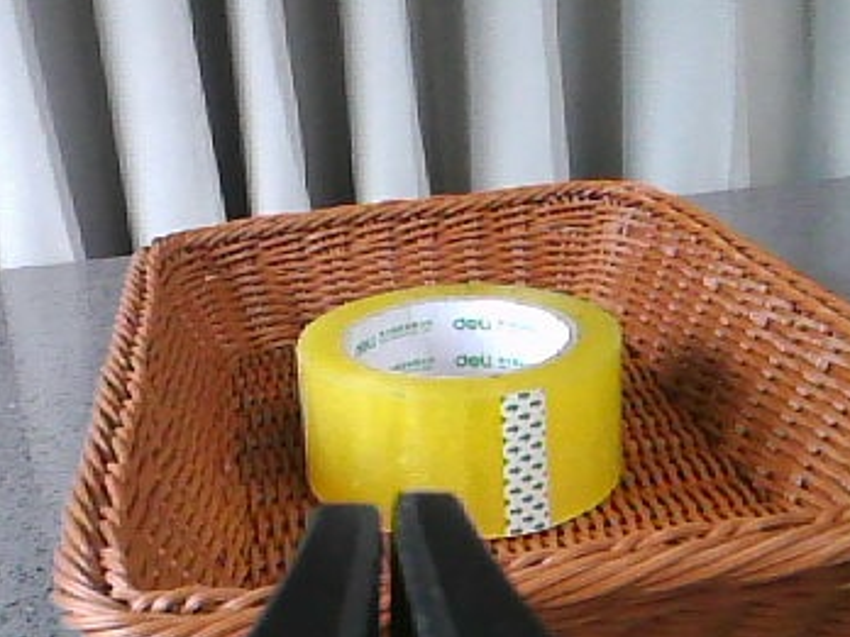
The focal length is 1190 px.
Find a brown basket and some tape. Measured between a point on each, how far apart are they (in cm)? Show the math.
Brown basket: at (826, 477), depth: about 36.4 cm
Tape: at (479, 391), depth: about 36.0 cm
Gap across the image: about 10.8 cm
Depth gap = 36.4 - 36.0 = 0.4 cm
Straight-line distance = sqrt(gap across the image^2 + depth gap^2) = sqrt(10.8^2 + 0.4^2) = 10.8 cm
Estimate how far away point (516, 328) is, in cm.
43.9
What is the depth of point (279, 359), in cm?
53.7
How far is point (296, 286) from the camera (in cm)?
55.6
